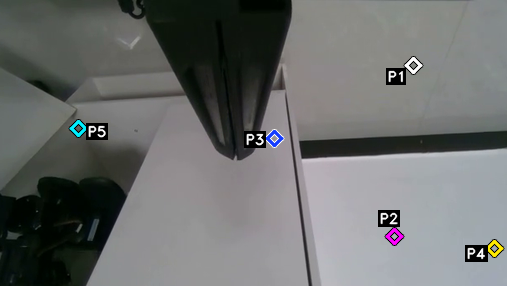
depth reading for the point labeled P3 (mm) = 356
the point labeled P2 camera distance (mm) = 468
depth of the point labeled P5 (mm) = 498
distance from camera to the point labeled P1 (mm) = 536
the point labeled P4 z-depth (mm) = 441
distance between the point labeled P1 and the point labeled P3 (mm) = 378
